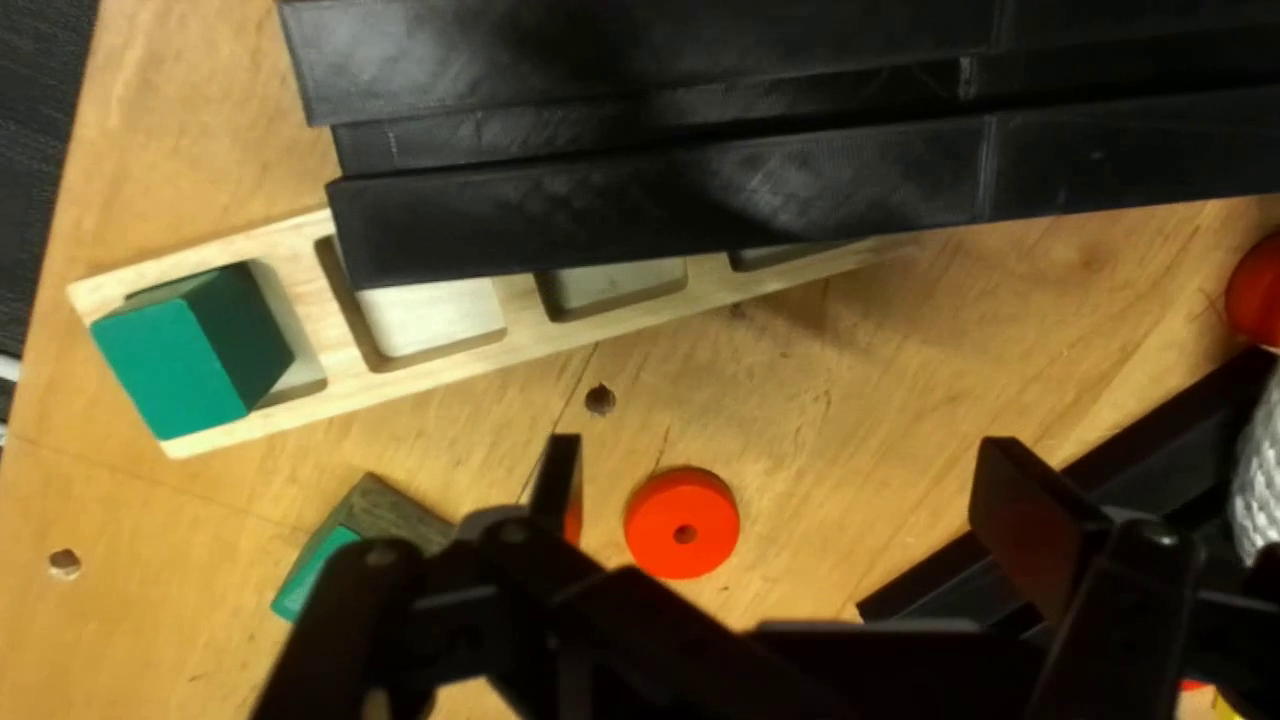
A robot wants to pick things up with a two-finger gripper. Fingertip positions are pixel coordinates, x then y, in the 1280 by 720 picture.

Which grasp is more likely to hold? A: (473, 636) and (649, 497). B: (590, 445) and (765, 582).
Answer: B

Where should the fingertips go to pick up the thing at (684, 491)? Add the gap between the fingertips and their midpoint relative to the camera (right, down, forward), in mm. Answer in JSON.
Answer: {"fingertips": [[590, 534], [768, 496]], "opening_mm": 59, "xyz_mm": [11, 49, 237]}

